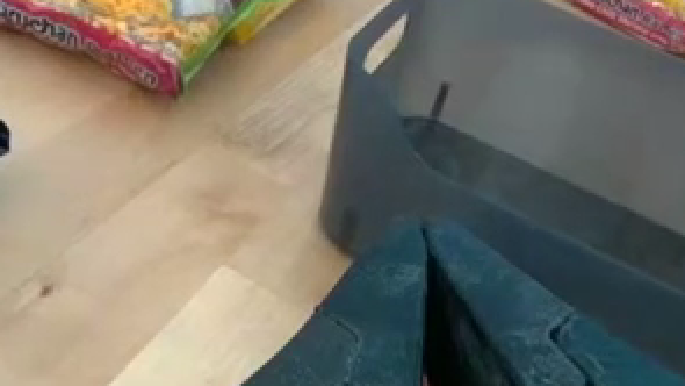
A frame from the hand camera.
Input: What's the spatial distance between the grey tray at (604, 170) and the spot at pixel (66, 38)? No need to be exact.
Output: 269 millimetres
Input: What's the spatial distance between the spot at pixel (152, 129) and the spot at pixel (284, 8)? No need to be exact.
Output: 153 millimetres
Input: What's the spatial distance between the spot at pixel (117, 22) and the spot at pixel (460, 133)? No need to be exact.
Output: 181 millimetres
Input: What's the spatial distance between the spot at pixel (507, 322) and the spot at pixel (583, 196)? No need to be exact.
Output: 327 millimetres
Input: Give me the range from the camera to the spot at pixel (117, 22). No need to be exact.
Output: 333 millimetres
